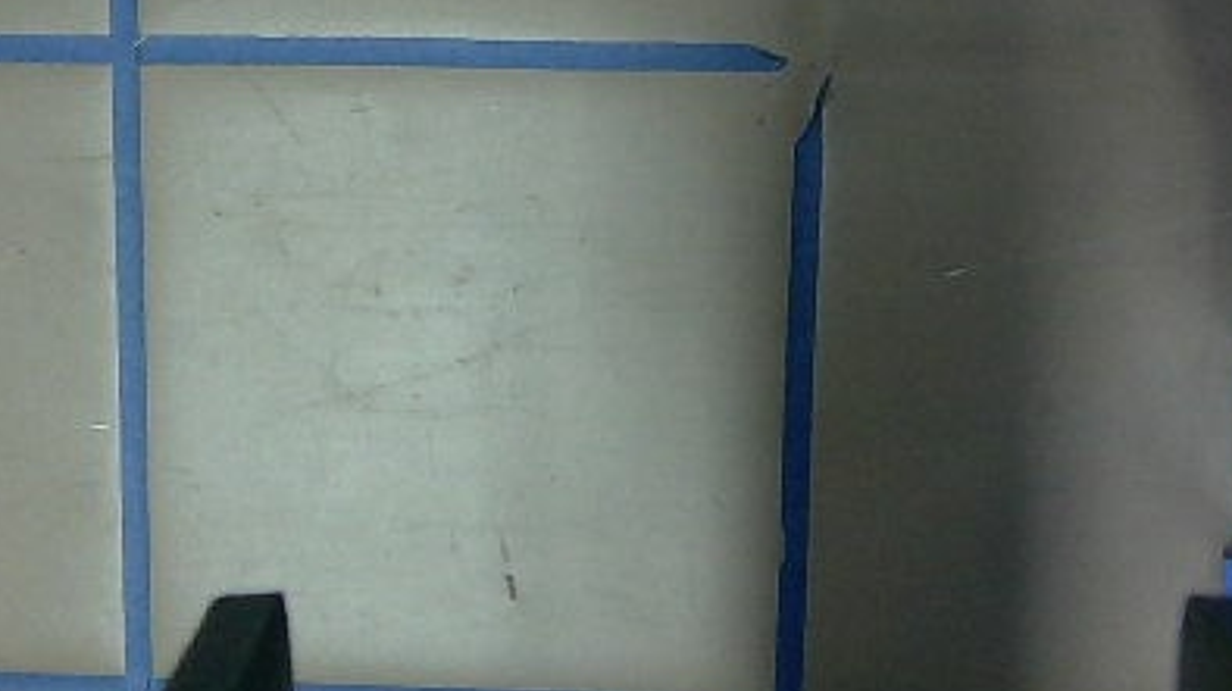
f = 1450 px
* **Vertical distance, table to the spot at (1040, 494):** 0.000 m.
